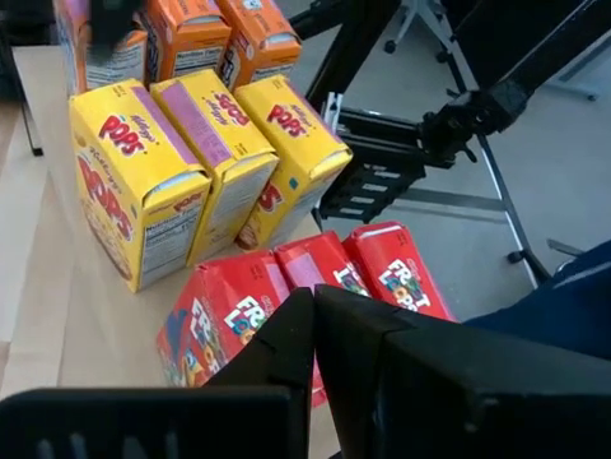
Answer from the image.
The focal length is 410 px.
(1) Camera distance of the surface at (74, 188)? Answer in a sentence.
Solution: The camera sees the surface at (74, 188) at a depth of 30.1 cm.
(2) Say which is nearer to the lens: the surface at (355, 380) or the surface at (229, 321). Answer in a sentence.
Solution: Depth-wise, of the surface at (355, 380) and the surface at (229, 321), the nearer is the surface at (355, 380).
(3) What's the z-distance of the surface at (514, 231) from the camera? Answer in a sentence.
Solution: The camera's distance to the surface at (514, 231) comes out to 207.5 cm.
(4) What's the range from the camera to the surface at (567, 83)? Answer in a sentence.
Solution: The picture puts the surface at (567, 83) at a depth of 304.0 cm.
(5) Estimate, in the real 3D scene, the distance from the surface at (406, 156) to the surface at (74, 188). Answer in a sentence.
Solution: The surface at (406, 156) and the surface at (74, 188) are 51.8 cm apart.
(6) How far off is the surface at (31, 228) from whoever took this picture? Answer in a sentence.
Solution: The camera's distance to the surface at (31, 228) comes out to 40.5 cm.
